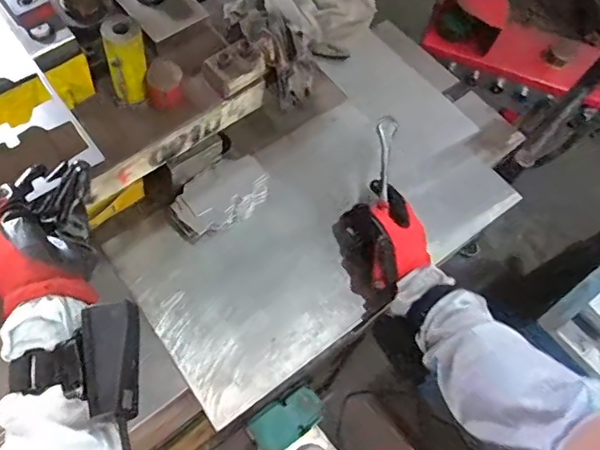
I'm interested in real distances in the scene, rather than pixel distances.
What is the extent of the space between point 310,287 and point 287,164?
0.167m

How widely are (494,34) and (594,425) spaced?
998 millimetres

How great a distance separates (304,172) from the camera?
708 mm

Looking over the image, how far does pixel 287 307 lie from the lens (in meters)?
0.648

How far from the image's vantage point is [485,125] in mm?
812

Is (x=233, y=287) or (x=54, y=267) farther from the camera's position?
(x=233, y=287)

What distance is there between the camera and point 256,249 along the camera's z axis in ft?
2.176

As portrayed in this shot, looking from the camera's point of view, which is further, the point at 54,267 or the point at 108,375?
the point at 54,267

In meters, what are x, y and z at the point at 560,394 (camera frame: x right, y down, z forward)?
(0.195, 0.129, 0.443)

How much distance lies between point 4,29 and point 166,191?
275mm

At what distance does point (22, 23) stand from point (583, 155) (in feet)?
4.669

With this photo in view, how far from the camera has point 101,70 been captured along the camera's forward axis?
554 millimetres

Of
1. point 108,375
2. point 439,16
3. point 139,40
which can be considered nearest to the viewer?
point 108,375

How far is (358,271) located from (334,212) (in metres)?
0.085

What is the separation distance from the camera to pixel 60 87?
51.6 cm

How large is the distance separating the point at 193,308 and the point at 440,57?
924 millimetres

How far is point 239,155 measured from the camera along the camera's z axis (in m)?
0.704

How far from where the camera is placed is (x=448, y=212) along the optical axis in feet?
2.474

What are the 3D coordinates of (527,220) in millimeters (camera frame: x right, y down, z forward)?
(756, -21, 1912)

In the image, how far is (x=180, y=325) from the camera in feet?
1.990

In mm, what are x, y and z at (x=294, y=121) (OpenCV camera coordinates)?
(-12, -150, 751)

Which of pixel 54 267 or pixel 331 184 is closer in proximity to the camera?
pixel 54 267

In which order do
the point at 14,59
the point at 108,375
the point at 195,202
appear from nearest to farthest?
the point at 108,375, the point at 14,59, the point at 195,202
